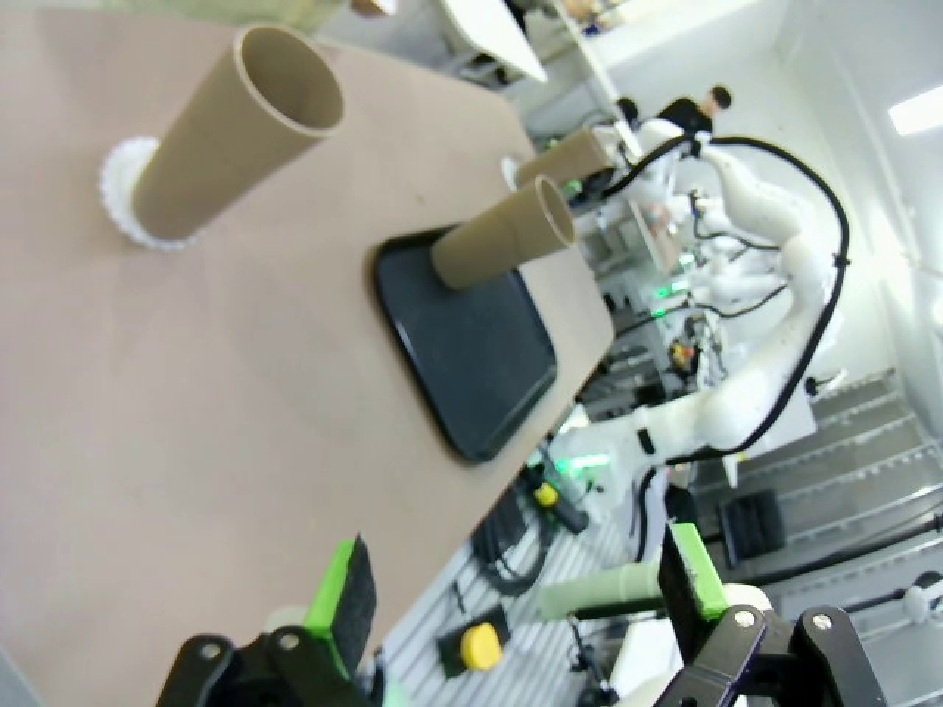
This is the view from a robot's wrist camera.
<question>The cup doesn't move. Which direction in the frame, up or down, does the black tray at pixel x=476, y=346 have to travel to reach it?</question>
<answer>Up</answer>
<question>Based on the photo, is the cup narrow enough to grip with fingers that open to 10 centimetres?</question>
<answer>Yes</answer>
